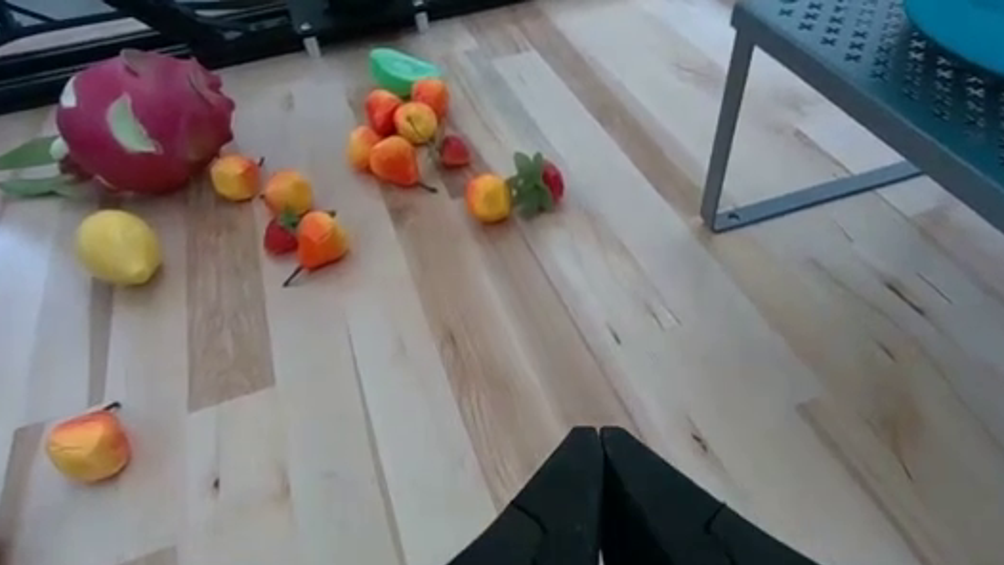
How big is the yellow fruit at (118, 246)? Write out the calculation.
Physical size ≈ 4.4 cm
Edges: (118, 210), (118, 283)
Apparent size = 283 − 210 = 73 px
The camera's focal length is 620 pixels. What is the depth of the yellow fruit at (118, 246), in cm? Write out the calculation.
Distance from the camera = focal length × physical size ÷ apparent size = 620 × 4.4 ÷ 73 = 37.4 cm
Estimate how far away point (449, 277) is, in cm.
38.0
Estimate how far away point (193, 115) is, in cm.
41.1
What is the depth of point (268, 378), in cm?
33.6
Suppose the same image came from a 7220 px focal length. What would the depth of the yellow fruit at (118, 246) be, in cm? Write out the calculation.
Distance from the camera = focal length × physical size ÷ apparent size = 7220 × 4.4 ÷ 73 = 435.2 cm
